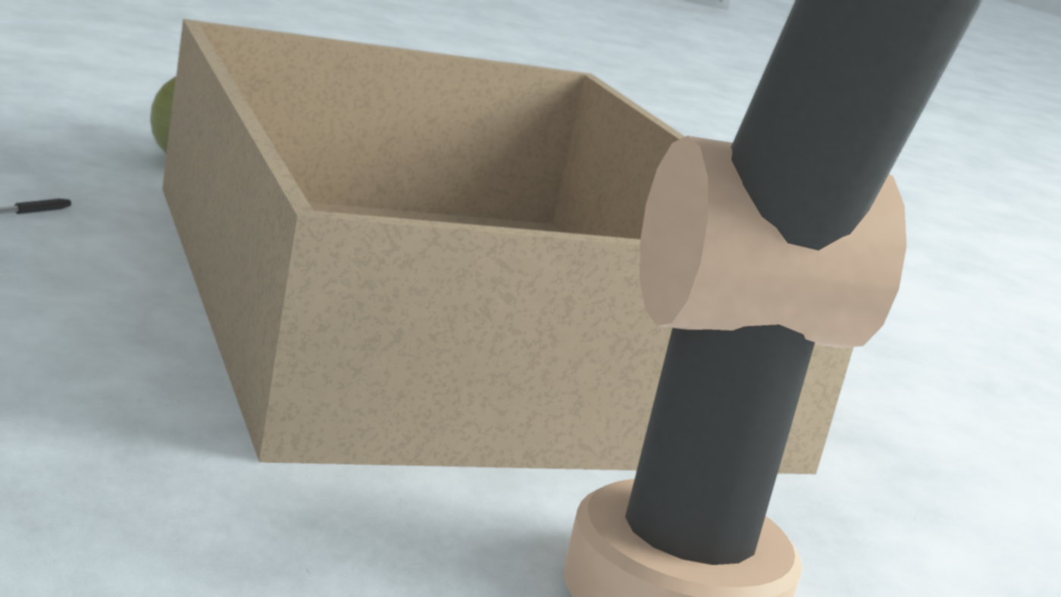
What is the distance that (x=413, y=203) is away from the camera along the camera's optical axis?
107.5 centimetres

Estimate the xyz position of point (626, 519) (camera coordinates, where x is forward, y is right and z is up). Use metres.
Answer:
(0.615, 0.040, -0.093)

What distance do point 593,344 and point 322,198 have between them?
0.398 m

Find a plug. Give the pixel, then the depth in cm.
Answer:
[37, 206], 92.0 cm

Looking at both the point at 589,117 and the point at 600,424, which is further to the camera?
the point at 589,117

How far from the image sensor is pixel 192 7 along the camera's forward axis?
1651 millimetres

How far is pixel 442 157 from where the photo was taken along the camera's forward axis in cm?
106.9

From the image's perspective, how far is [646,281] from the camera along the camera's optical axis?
23.20 inches

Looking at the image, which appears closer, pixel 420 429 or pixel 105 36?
pixel 420 429

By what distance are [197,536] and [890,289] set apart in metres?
0.294

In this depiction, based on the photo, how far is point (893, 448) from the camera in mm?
841

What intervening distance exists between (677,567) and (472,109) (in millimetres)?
546

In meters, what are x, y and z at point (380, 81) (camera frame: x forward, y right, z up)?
(1.031, -0.106, 0.153)

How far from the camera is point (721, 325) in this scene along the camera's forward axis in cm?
55.7

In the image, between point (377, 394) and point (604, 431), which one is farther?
point (604, 431)

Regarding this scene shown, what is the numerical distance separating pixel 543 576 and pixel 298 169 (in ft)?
1.609

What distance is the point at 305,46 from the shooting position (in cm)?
100.4

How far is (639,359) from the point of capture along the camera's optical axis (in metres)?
0.720
